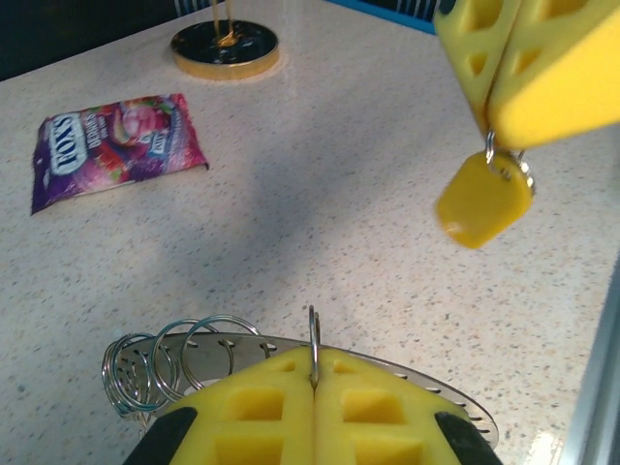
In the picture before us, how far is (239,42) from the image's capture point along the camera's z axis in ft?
1.78

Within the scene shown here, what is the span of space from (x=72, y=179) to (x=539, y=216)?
0.44 metres

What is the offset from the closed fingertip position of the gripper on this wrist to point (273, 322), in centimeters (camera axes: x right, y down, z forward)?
(-2.8, 3.3, 19.0)

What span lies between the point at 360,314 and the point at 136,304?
0.17 metres

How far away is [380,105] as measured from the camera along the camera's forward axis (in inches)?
19.02

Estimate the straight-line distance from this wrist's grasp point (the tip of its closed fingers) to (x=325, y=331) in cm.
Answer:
19.1

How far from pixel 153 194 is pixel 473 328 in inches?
12.10

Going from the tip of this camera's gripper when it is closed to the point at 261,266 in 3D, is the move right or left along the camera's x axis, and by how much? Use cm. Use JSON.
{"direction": "left", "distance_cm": 4.2}

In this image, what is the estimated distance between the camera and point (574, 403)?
25.1 cm

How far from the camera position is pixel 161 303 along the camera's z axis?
0.29 meters

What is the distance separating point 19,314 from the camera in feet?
0.92

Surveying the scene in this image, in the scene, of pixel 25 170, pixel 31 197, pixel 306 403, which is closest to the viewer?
pixel 306 403

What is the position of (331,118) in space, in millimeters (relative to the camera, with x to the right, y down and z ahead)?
(27, -138, 460)

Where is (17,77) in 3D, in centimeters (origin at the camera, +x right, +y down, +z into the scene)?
(-39.0, -20.7, 49.8)

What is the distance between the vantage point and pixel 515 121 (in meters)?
0.09

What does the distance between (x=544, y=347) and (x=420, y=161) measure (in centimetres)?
21.9

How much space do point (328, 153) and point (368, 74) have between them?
0.19 metres

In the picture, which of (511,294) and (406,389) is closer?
(406,389)

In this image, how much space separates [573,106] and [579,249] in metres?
0.32

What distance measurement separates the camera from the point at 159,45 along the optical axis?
57.2cm

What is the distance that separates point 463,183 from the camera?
4.02 inches

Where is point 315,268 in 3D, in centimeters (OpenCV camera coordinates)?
(0.4, 3.1, 31.6)

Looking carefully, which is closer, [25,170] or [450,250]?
[450,250]

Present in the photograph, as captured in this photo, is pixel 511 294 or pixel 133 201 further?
pixel 133 201

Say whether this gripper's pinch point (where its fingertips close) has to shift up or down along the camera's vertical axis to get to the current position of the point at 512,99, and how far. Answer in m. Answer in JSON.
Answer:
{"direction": "up", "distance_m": 0.064}

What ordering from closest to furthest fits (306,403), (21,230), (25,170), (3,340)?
(306,403), (3,340), (21,230), (25,170)

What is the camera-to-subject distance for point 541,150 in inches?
16.99
